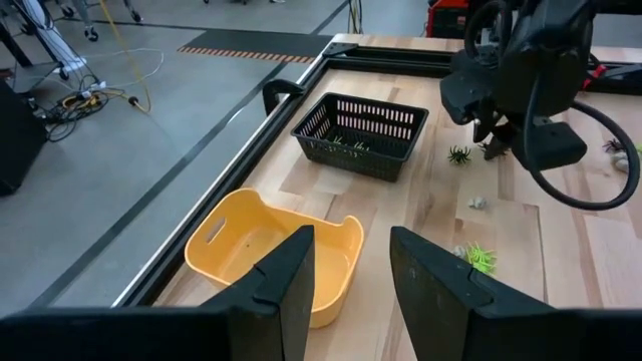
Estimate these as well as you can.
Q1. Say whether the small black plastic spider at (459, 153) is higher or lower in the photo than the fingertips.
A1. higher

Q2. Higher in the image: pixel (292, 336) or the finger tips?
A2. the finger tips

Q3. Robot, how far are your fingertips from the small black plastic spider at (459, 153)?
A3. 37.6 centimeters

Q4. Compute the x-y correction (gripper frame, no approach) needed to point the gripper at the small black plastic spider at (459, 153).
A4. right by 17.2 centimeters; down by 5.7 centimeters

